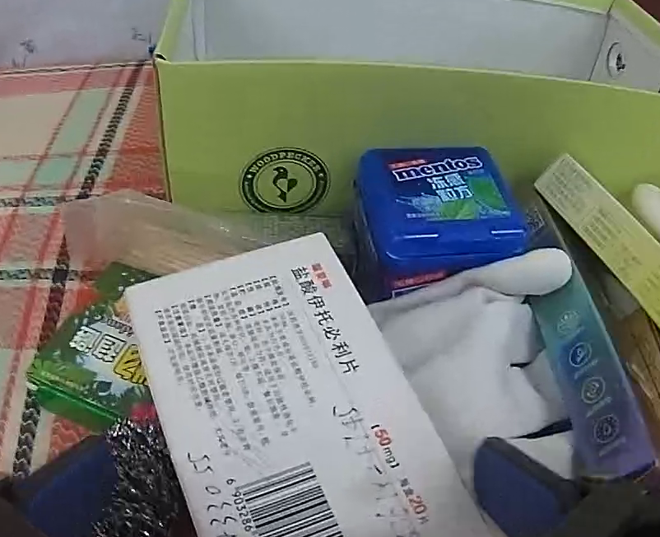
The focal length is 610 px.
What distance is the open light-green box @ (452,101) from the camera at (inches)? Approximately 8.6 in.
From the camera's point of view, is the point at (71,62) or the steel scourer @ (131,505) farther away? The point at (71,62).
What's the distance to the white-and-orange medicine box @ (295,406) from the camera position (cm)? Approximately 15.2 cm.
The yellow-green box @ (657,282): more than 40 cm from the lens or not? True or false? False.
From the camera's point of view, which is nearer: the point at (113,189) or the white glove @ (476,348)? The white glove @ (476,348).
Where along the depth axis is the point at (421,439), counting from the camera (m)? Approximately 0.148 m.
